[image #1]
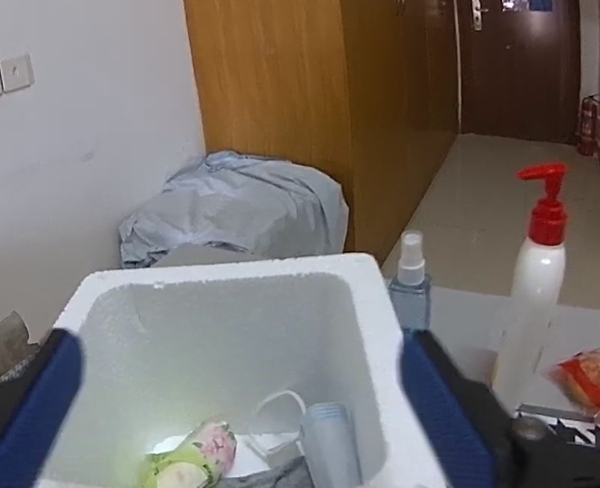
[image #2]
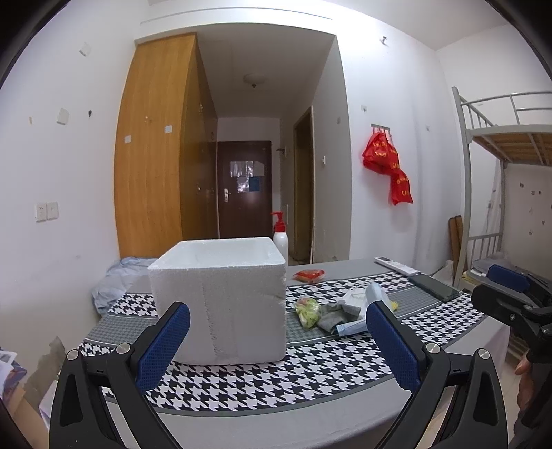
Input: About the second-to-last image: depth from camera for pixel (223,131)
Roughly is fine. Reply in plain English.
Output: 1.6 meters, roughly.
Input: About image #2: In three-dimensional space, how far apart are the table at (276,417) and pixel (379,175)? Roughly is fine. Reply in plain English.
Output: approx 1.7 meters
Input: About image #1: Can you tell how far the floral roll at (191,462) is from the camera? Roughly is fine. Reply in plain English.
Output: 0.3 meters or so.
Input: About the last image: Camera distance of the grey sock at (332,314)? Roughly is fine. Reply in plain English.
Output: Its depth is about 0.4 meters.
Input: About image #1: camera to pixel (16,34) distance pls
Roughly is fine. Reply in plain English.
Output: 0.9 meters, roughly.
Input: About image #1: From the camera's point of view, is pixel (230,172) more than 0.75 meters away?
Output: Yes
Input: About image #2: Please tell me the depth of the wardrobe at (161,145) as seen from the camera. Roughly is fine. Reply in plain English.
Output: Around 1.3 meters.
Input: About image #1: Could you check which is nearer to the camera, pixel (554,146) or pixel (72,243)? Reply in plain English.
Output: Pixel (72,243) is closer.
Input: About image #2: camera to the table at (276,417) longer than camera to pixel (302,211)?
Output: No
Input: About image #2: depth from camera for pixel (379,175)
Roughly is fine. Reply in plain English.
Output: Roughly 1.5 meters.
